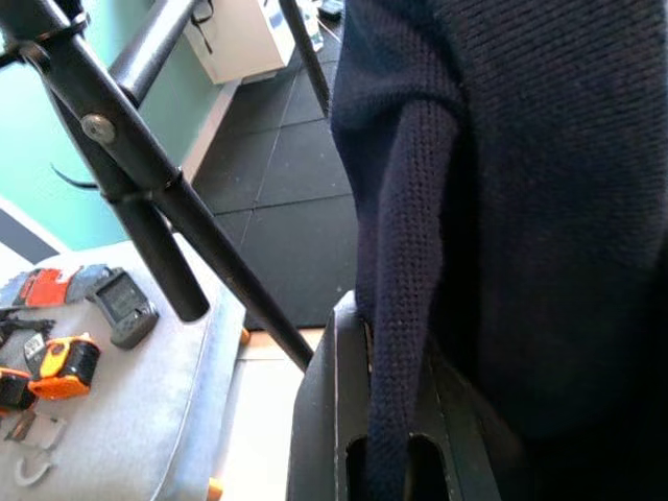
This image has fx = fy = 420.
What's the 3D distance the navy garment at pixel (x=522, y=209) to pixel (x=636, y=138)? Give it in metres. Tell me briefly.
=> 0.018m or so.
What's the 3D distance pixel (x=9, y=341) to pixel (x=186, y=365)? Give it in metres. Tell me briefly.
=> 0.421m or so.
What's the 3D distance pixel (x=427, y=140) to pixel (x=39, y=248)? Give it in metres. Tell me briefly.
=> 1.242m or so.
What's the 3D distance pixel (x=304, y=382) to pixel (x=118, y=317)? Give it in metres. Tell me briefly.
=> 0.797m or so.
